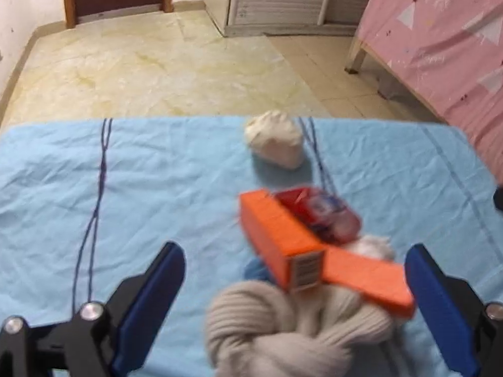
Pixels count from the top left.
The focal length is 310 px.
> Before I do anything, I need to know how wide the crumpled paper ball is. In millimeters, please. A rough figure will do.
Roughly 56 mm
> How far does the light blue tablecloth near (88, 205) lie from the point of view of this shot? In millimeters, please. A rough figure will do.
Roughly 209 mm
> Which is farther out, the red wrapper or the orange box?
The red wrapper
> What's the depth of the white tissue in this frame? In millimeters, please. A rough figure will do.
Roughly 217 mm
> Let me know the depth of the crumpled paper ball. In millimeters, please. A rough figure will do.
Roughly 255 mm
